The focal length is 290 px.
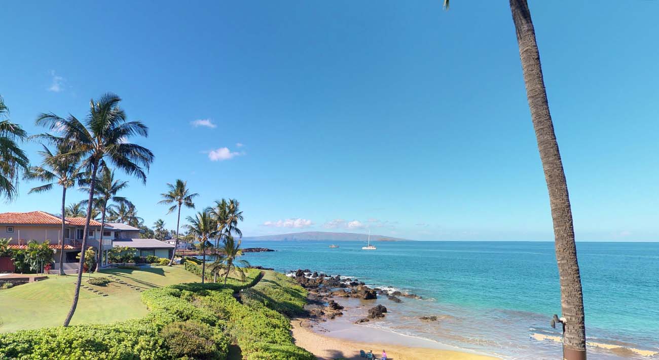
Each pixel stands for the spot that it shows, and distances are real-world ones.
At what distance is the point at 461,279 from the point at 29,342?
60.6 m

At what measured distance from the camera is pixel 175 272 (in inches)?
1534

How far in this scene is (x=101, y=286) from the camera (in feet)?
81.6

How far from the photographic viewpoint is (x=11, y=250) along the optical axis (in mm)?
29438

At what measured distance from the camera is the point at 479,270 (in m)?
73.4

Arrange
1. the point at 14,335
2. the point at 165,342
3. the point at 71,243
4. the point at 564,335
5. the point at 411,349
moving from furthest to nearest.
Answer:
the point at 71,243 → the point at 411,349 → the point at 165,342 → the point at 14,335 → the point at 564,335

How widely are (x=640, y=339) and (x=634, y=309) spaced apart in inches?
564

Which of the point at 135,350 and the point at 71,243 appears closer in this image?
the point at 135,350

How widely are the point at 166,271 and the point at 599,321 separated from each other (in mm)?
49691

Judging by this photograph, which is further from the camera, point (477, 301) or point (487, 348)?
point (477, 301)

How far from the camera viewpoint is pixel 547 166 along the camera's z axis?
7320mm

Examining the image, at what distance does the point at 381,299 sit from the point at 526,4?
3700cm

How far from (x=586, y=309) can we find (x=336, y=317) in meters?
29.6

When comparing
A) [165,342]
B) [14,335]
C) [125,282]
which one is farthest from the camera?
[125,282]

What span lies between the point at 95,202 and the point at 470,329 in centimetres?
4615

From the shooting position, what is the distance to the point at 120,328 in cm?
1065

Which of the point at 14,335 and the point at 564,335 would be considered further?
the point at 14,335

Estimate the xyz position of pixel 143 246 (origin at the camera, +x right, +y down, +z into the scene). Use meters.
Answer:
(-33.04, 11.73, 51.56)

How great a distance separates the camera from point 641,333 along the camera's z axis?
82.5 feet

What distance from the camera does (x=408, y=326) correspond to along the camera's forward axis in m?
26.6

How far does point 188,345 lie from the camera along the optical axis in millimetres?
11180

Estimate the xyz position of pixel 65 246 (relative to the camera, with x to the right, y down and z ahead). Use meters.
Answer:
(-29.01, 7.31, 31.91)

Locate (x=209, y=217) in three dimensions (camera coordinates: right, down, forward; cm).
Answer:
(-1378, 432, 3328)
